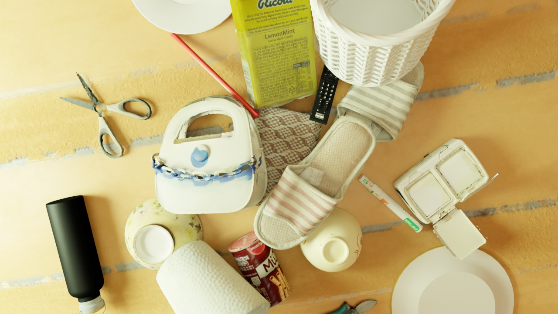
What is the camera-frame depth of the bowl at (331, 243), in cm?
70.6
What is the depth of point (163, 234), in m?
0.68
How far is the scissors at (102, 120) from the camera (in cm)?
71.6
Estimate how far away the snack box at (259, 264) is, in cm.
71.6
